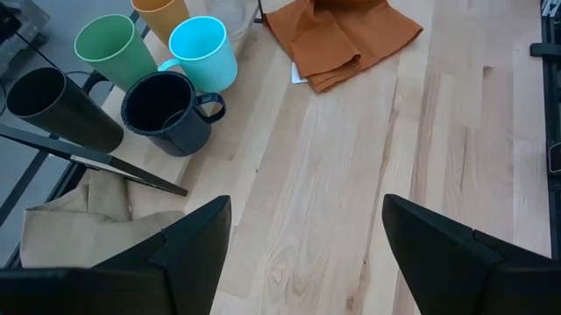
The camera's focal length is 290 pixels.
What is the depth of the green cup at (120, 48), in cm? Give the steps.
Physical size ≈ 7.3 cm
Edges: (93, 66), (139, 36)
Apparent size = √((139 − 93)² + (66 − 36)²) = 55 px
Depth = focal length × physical size ÷ apparent size = 290 × 7.3 ÷ 55 = 38.5 cm
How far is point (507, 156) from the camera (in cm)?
43.1
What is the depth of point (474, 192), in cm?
41.5
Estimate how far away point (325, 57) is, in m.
0.530
